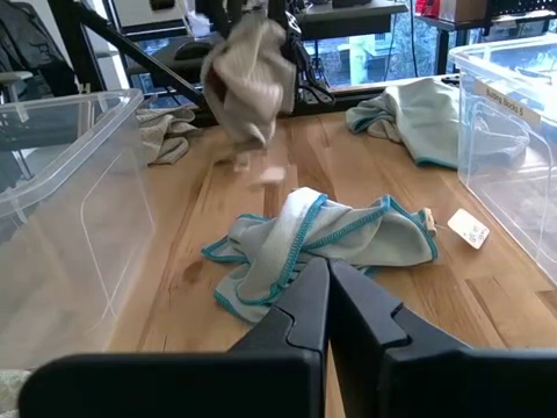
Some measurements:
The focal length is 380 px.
- Could you tell me how far apart point (x=192, y=119) and point (x=125, y=237) really are?
A: 685 millimeters
B: 239 millimeters
C: 1161 millimeters
D: 405 millimeters
- D
- Which is the more faraway one, point (x=159, y=177) or point (x=192, y=119)?
A: point (x=159, y=177)
B: point (x=192, y=119)
- B
- Find the distance between point (x=404, y=152) and point (x=159, y=177).
A: 640 millimeters
B: 1116 millimeters
C: 366 millimeters
- C
- Could you estimate how far point (x=404, y=233) is from the camera?
A: 655 millimeters
B: 1319 millimeters
C: 161 millimeters
D: 325 millimeters
- D
- i need the depth for point (x=404, y=152)
A: 870 millimeters
B: 545 millimeters
- B
- what depth is point (x=193, y=295) at
A: 343 millimeters
B: 189 millimeters
- A
